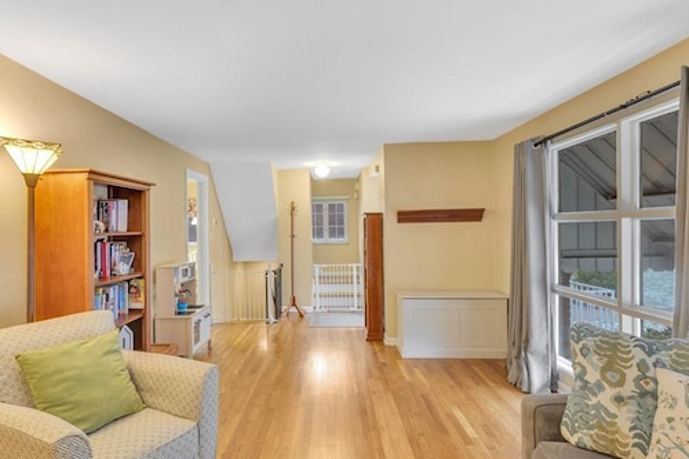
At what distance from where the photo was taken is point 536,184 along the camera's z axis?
3.44 meters

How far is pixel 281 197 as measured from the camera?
677 centimetres

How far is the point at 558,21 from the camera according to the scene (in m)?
1.95

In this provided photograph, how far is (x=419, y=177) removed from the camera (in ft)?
15.0

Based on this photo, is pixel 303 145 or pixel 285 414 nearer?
pixel 285 414

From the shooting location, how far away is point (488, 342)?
163 inches

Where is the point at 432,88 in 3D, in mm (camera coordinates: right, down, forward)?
(628, -1038, 2782)

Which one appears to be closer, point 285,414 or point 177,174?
point 285,414

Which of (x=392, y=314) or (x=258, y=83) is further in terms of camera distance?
(x=392, y=314)

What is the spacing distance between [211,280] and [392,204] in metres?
2.91

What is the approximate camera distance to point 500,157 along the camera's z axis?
4383 mm

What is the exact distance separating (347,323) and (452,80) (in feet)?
13.0

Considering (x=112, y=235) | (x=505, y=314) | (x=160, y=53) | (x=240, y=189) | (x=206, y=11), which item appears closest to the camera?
(x=206, y=11)

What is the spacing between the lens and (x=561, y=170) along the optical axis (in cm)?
360

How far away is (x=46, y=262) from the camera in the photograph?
6.79ft

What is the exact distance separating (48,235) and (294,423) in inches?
81.7

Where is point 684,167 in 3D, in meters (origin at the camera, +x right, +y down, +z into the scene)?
(1.71, -0.32, 2.05)

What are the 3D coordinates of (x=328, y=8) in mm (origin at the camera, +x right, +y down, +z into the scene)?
(-83, -1025, 1702)

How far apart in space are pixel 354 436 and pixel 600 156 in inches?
111

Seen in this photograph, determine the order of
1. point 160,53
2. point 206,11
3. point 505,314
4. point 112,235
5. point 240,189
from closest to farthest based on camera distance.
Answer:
1. point 206,11
2. point 160,53
3. point 112,235
4. point 505,314
5. point 240,189

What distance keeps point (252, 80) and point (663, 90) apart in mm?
2371

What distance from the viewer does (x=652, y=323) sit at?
8.40 ft

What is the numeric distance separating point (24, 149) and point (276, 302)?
448cm
